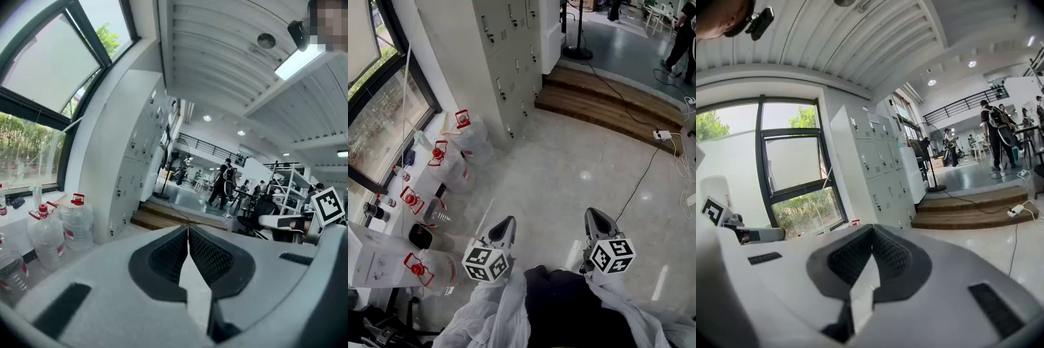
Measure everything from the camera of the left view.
1. depth of the lockers @ (135,170)
A) 1.16 m B) 1.83 m
A) 1.16 m
2. How far away from the viewer does the point at (268,190) sit?
A) 0.43 m B) 1.22 m C) 2.06 m D) 0.72 m
C) 2.06 m
3. Judging by depth only, is the point at (214,169) nearer to the viewer than the point at (268,100)?
A) No B) Yes
A) No
4. What's the z-distance of the point at (128,222) from the camera?
A) 2.14 m B) 1.40 m
B) 1.40 m
5. How far off is the point at (144,161) from whoever took this picture?
A) 2.92 m B) 1.38 m
B) 1.38 m
6. how far apart the lockers @ (135,170) and the point at (166,201)
A) 2.33 m B) 0.34 m C) 0.65 m D) 1.23 m
D) 1.23 m
7. Estimate how far from the lens the point at (275,198) is.
A) 0.52 m B) 1.73 m C) 0.95 m D) 3.14 m
B) 1.73 m
8. Please report the distance between the lens and the point at (166,201).
A) 0.56 m B) 1.10 m C) 0.28 m D) 2.18 m
D) 2.18 m
